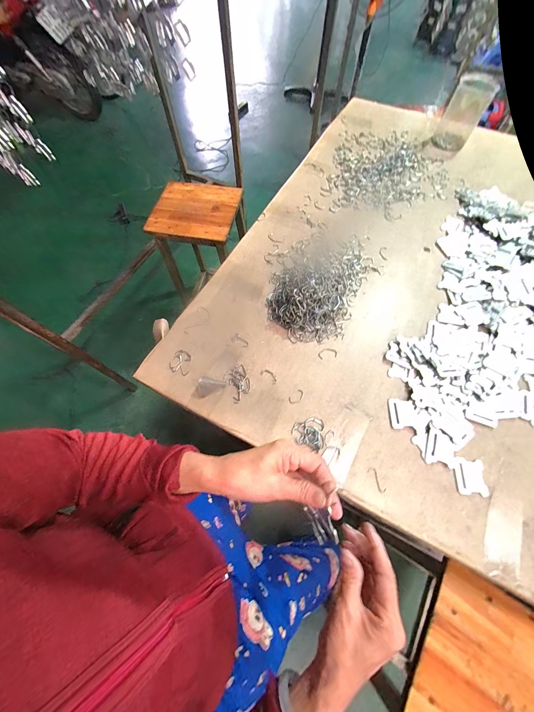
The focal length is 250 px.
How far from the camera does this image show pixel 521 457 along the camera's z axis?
41.6 centimetres

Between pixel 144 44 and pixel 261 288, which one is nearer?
pixel 261 288

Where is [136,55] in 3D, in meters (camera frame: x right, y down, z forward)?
(-0.431, -0.990, 0.837)

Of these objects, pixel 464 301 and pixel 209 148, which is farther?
pixel 209 148

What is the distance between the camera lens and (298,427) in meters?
0.435

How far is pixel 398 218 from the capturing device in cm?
66.3

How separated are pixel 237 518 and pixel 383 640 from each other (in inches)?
12.75

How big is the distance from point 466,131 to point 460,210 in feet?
1.074

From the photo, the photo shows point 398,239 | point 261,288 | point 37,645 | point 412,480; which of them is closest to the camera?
point 37,645

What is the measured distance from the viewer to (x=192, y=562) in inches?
13.33

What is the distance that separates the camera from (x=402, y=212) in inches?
26.41

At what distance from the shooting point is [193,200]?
94.1 cm

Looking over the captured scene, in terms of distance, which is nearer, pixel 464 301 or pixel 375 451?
pixel 375 451

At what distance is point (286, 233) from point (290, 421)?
46.1 centimetres

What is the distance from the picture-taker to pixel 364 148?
2.600ft

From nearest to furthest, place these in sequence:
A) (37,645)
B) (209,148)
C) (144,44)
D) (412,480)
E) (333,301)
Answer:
(37,645), (412,480), (333,301), (144,44), (209,148)

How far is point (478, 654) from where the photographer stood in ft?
1.433

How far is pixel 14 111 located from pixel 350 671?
1.237 m

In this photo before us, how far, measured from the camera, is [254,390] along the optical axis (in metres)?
0.465

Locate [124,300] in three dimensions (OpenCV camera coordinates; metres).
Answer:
(-0.860, -0.336, 1.535)

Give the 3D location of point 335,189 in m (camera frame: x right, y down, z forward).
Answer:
(0.192, -0.464, 0.709)

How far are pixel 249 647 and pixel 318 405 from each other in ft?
1.166

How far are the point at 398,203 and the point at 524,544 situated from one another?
0.753 meters
